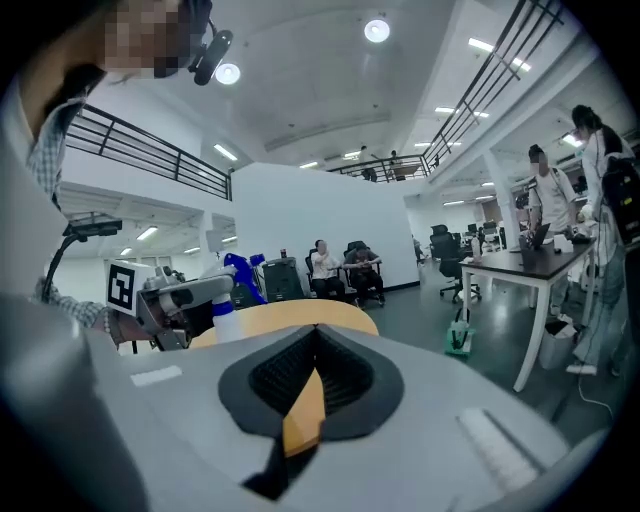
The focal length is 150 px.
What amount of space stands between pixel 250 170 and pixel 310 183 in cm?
140.5

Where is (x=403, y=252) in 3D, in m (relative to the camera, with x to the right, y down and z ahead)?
(1.449, -0.004, 2.426)

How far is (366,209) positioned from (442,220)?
320.5 cm

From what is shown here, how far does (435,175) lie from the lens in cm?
280.6

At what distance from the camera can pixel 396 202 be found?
2.480m

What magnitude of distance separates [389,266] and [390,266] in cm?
1.8

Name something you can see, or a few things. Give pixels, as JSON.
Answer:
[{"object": "spray bottle", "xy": [222, 305]}]

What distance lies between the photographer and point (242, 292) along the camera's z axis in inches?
85.35

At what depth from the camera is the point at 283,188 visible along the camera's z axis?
8.950 ft

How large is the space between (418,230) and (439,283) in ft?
7.598

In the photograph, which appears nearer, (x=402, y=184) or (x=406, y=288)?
(x=406, y=288)

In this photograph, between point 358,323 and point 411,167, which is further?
point 411,167

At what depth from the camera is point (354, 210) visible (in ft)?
8.397

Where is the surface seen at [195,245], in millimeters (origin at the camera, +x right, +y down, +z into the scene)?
(-4336, -252, 4394)

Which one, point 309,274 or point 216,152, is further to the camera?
point 216,152

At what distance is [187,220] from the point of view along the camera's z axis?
2.632 m

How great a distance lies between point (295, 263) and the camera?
92.61 inches

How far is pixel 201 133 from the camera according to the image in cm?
230.2
